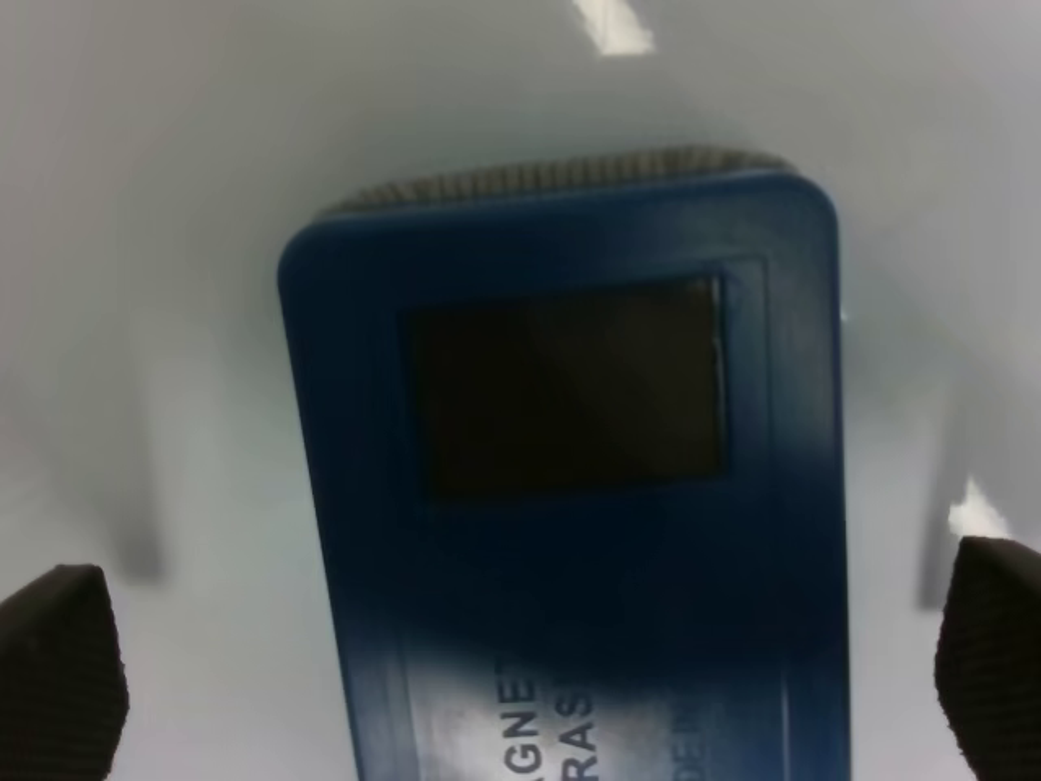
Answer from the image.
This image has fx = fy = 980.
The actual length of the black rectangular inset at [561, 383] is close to 0.030 meters.
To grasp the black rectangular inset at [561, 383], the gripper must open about 0.020 meters.
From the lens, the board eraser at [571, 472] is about 0.097 meters away.
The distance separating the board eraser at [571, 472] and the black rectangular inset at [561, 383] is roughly 0.009 meters.
